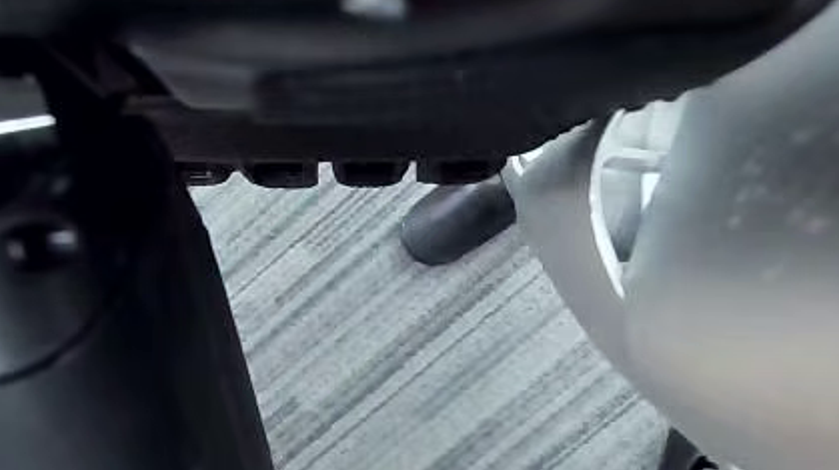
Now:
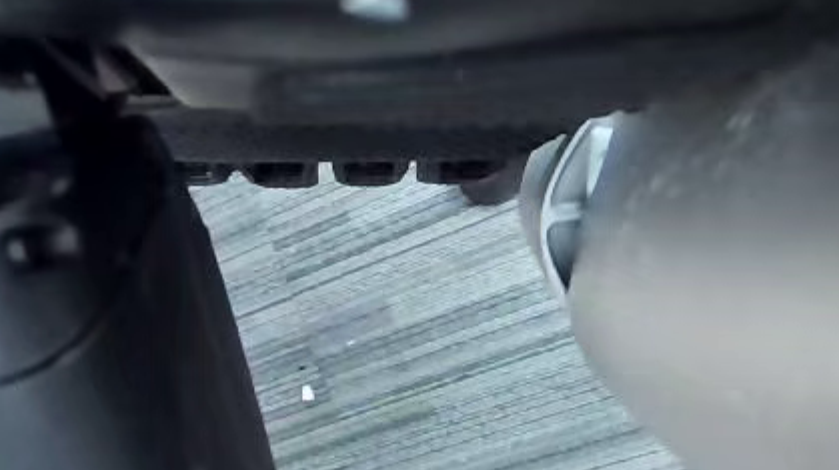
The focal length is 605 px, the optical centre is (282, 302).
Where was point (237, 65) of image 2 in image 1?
on the gripper
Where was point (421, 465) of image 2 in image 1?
out of view
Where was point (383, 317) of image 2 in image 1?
out of view
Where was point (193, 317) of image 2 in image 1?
on the gripper
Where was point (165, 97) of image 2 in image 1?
on the gripper
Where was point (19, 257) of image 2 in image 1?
on the gripper
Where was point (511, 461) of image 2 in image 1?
out of view
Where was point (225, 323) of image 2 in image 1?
on the gripper
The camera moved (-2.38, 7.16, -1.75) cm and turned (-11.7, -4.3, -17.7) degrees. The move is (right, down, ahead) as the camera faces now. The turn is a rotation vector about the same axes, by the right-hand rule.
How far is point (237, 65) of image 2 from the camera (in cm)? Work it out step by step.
In image 1: it moves with the camera, so can't triangulate
Estimated depth ≈ 5.2 cm
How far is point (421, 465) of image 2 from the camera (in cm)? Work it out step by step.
In image 1: out of view, so can't triangulate
Estimated depth ≈ 63.9 cm
